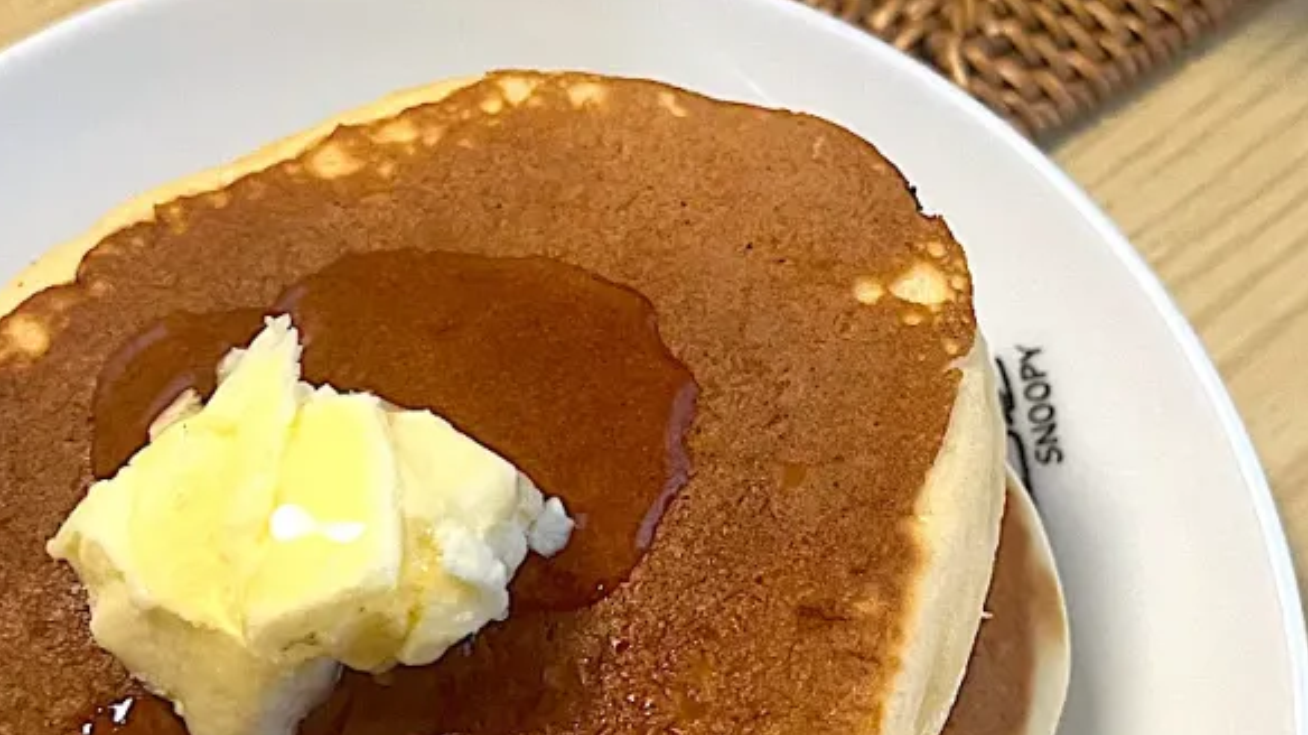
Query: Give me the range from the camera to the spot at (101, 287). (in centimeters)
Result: 34.3 cm
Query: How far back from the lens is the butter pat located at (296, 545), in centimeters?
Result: 29.9 cm
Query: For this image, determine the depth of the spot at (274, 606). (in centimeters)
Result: 29.7 cm
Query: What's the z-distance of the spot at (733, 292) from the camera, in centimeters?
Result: 33.8 cm
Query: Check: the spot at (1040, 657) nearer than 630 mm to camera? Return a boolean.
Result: true
